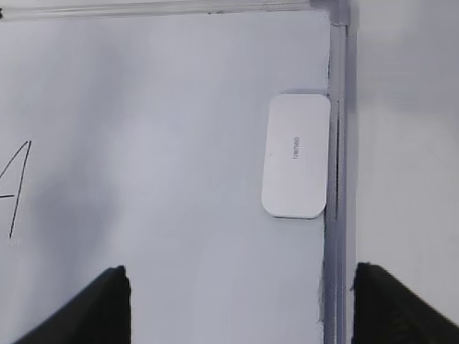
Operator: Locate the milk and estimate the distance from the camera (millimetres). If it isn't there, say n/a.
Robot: n/a
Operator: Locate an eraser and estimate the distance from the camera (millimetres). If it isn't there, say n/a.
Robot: (297, 155), 439 mm
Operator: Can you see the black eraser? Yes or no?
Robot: No.
